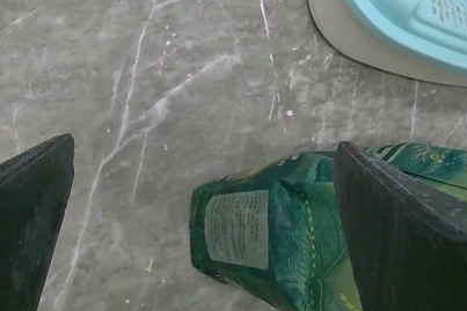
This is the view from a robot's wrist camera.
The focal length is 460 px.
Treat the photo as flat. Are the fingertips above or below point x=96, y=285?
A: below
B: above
B
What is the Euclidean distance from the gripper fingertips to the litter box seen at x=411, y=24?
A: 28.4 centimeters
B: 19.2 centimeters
A
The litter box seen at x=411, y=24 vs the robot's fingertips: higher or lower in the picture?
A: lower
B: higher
B
